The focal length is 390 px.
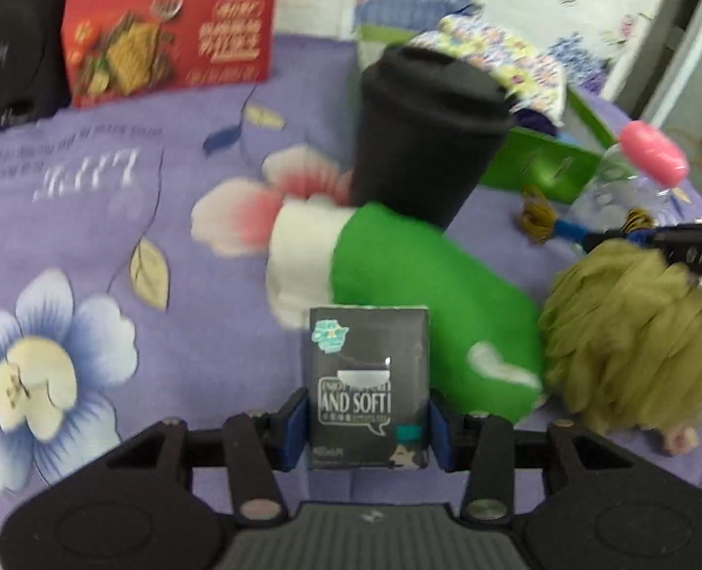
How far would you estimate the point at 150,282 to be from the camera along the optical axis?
0.657ft

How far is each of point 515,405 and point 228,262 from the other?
0.562ft

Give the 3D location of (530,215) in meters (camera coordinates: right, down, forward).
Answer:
(0.144, -0.058, 0.285)

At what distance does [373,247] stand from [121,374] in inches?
5.47

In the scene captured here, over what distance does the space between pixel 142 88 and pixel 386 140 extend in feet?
1.04

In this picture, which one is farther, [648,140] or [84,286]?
[648,140]

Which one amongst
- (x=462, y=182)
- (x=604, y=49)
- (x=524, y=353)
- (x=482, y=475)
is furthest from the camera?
(x=604, y=49)

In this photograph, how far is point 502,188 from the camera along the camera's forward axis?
0.33m

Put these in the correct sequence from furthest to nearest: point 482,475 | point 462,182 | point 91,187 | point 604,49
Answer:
1. point 604,49
2. point 91,187
3. point 462,182
4. point 482,475

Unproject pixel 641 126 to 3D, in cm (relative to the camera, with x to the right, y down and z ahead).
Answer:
(22.6, -13.0, 22.2)

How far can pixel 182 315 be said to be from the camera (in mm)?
191

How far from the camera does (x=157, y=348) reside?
0.18 metres

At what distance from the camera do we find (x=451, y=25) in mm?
376

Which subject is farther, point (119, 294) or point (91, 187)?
point (91, 187)

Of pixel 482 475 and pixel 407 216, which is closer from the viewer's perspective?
pixel 482 475

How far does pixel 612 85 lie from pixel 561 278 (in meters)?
0.60

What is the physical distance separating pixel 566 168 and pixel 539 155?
0.03m

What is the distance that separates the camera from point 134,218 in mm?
228

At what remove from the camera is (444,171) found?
18.5 centimetres

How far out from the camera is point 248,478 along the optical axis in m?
0.07

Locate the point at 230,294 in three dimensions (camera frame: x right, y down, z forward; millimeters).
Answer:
(-66, 5, 205)

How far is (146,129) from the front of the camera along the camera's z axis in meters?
0.29

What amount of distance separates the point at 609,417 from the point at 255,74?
43.0 cm
